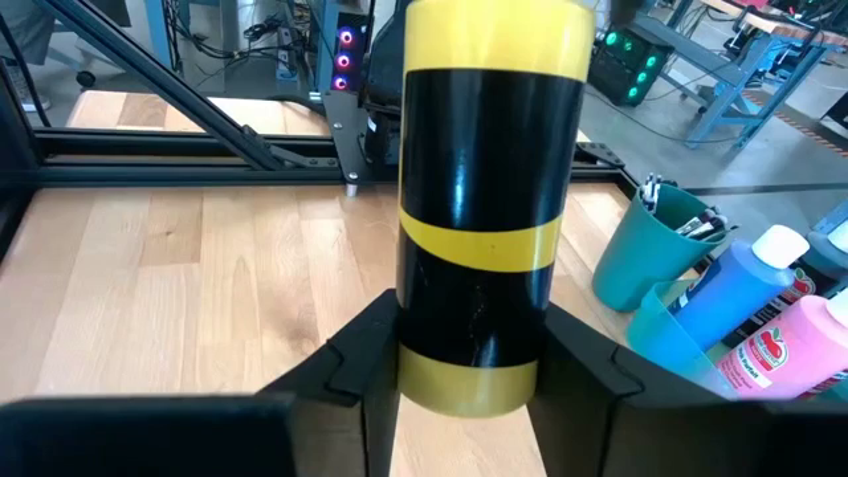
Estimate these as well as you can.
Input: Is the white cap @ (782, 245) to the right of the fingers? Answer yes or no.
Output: yes
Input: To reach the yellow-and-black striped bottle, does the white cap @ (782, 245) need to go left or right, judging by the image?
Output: left
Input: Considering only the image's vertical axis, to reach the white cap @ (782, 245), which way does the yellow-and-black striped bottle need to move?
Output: down
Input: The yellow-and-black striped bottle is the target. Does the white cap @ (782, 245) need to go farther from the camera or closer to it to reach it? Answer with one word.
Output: closer
